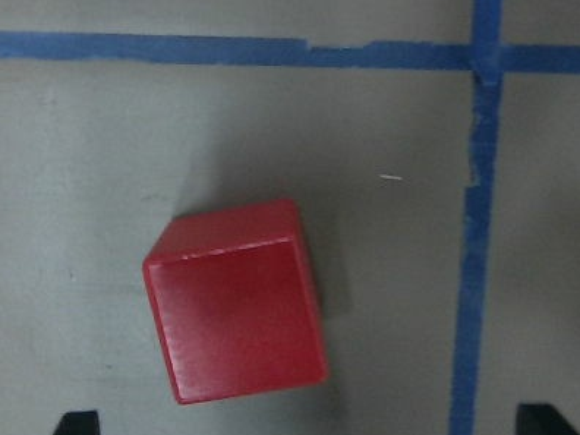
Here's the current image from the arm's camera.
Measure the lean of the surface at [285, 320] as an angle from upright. 88 deg
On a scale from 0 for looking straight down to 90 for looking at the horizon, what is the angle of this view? 14 deg
